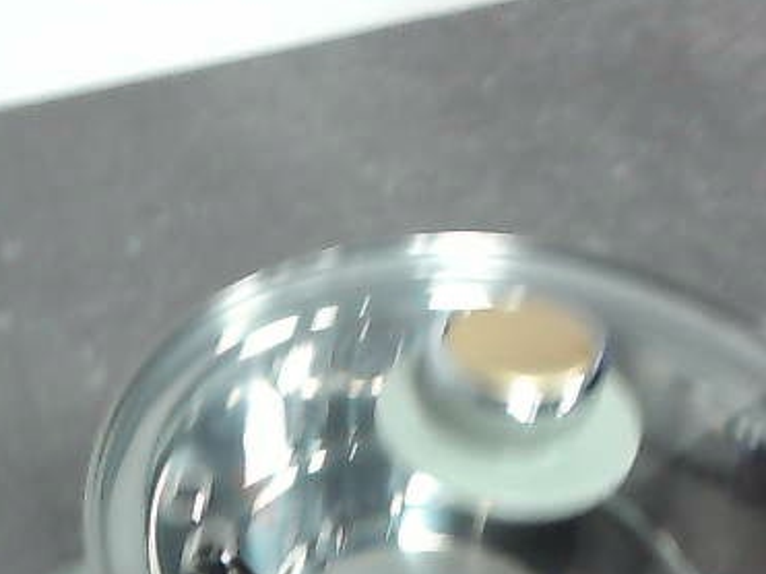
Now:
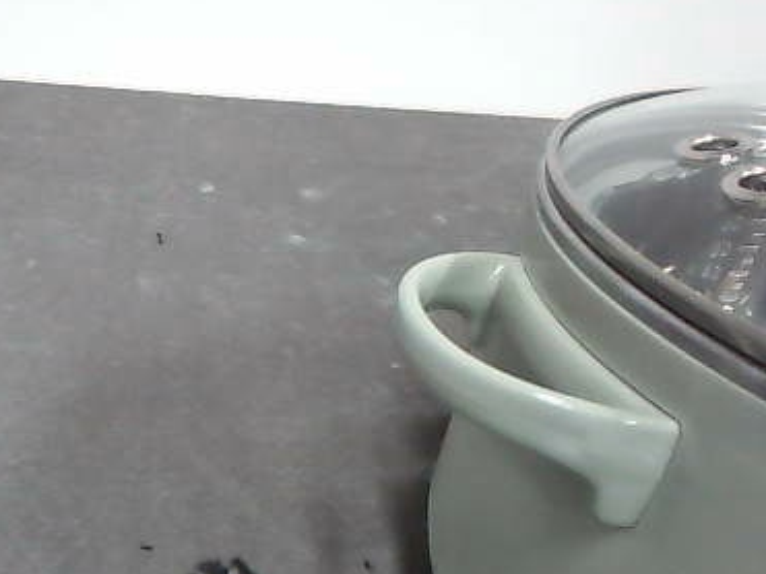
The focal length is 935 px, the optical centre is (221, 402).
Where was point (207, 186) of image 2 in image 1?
out of view
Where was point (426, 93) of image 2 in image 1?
[107, 66]
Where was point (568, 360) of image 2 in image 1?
out of view
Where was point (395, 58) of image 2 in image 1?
[65, 43]
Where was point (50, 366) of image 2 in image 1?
out of view
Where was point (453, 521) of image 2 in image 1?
out of view
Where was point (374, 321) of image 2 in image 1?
[81, 408]
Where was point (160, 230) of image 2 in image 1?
out of view
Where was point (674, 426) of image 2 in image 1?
out of view
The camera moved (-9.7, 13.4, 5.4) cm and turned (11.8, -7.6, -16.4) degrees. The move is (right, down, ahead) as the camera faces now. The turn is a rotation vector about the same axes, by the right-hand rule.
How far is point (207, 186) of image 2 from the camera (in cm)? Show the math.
In image 1: out of view, so can't triangulate
Depth by eye ≈ 58.0 cm
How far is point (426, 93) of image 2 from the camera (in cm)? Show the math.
In image 1: (107, 66)
Lens distortion: small
Without the rotation = (107, 66) rotated by (-11.8, 7.6, 16.4) degrees = (301, 269)
Shift in y = 269 - 93 = 176 px
Pixels from centre = 269 - 402 = -133 px
Depth = (focal length × move down - pixels from centre × move ahead) / shift = (935 × 13.4 - (-133) × 5.4) / 176 = (12529 - (-718.2)) / 176 = 13247.2 / 176 = 75.3 cm
